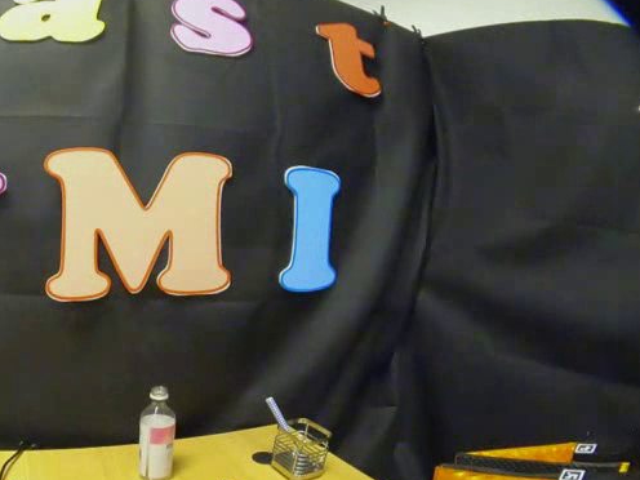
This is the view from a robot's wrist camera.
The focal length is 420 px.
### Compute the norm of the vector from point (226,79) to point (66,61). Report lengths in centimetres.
They're about 32.3 cm apart.

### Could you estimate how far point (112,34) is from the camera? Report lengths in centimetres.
Depth: 67.7 cm.

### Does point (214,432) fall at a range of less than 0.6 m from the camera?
no

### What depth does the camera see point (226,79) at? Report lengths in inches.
31.7 in.

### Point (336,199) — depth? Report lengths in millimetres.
Approximately 918 mm.

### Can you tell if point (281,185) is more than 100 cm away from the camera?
no

